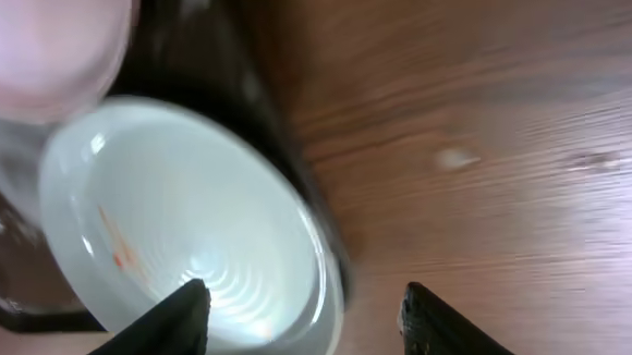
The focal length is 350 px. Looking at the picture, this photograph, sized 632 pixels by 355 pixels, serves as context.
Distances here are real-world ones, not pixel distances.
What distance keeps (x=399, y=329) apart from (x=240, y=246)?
0.338 ft

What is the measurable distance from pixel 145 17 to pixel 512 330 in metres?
0.234

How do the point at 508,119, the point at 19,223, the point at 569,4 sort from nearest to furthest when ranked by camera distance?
the point at 569,4 < the point at 508,119 < the point at 19,223

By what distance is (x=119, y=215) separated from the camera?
21.7cm

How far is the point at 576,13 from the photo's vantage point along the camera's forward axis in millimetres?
114

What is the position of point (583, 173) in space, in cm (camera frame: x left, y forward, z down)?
(-10.2, 13.8, -0.2)

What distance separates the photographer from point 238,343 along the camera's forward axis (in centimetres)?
24.0

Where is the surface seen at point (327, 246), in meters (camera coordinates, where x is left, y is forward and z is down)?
(-0.006, 0.183, 0.035)

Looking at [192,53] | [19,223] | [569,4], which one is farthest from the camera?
[19,223]

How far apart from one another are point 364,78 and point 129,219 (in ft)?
0.560

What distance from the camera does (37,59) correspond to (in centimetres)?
17.7

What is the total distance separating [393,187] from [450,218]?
29mm

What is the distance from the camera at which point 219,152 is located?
0.172 metres

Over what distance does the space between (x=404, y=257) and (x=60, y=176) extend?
19.5 cm

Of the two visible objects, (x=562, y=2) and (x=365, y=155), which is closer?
(x=562, y=2)

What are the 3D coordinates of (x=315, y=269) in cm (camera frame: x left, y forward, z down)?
(0.0, 19.2, 5.0)

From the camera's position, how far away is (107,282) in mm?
235

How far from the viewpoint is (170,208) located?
0.683ft

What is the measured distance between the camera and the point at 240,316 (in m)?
0.234

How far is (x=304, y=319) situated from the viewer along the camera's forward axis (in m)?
0.212

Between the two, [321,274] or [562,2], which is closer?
[562,2]

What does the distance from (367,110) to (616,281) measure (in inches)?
5.07

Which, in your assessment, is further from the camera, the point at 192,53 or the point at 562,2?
the point at 192,53
